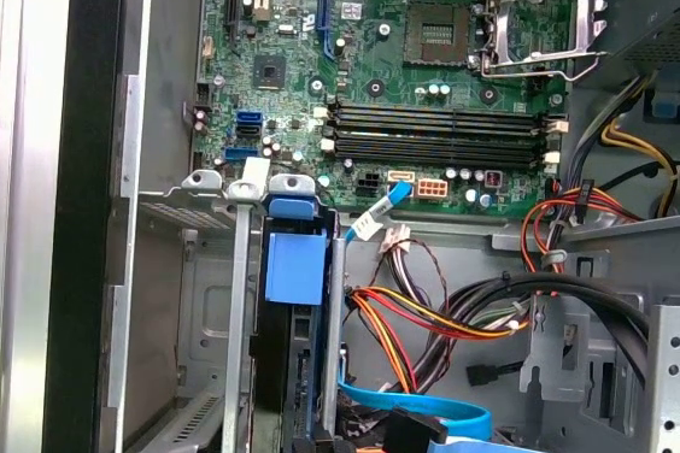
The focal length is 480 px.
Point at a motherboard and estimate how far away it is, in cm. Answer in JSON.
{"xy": [355, 84], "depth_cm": 32.4}
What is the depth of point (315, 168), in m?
0.32
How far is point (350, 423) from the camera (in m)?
0.28
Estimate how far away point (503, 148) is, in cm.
31.4
